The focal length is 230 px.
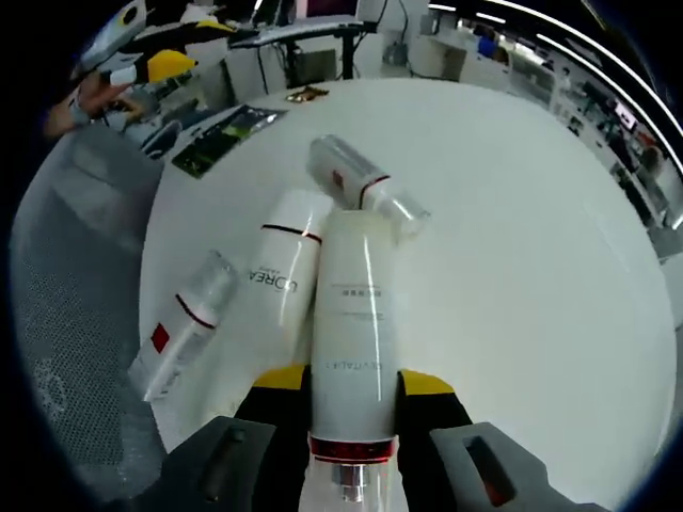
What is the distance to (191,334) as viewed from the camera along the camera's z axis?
10.2cm

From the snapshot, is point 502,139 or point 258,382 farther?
point 502,139

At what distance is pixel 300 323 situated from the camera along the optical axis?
0.381ft

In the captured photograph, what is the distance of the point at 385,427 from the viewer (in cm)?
7.5

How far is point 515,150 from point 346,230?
1.071 ft

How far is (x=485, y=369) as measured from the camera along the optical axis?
122 millimetres

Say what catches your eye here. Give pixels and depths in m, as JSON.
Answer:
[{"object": "capped tube", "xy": [366, 189], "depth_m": 0.148}, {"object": "red-marked bottle", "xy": [183, 333], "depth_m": 0.099}, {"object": "white tube", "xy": [353, 341], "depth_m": 0.091}]

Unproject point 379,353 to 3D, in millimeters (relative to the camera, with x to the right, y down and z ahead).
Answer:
(10, 37, 90)

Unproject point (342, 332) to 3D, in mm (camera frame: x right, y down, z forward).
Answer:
(-6, 28, 94)

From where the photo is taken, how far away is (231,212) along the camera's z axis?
0.571 ft

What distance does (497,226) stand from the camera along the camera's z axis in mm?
175

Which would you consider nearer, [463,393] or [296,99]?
[463,393]

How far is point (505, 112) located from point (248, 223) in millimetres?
555

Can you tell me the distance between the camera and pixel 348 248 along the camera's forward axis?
0.370ft

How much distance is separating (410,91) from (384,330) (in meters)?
0.428

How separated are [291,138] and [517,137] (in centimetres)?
37.5

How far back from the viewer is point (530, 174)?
0.736 feet

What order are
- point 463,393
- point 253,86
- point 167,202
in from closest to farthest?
point 463,393 < point 167,202 < point 253,86
